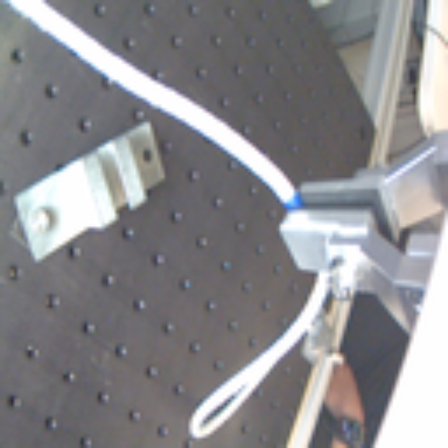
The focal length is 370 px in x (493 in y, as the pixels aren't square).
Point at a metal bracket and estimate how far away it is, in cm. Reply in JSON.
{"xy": [89, 194], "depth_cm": 18.3}
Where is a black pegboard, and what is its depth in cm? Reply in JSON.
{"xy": [113, 341], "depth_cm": 21.7}
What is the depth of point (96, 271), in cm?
21.0
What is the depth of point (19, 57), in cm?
18.1
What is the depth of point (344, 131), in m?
0.362
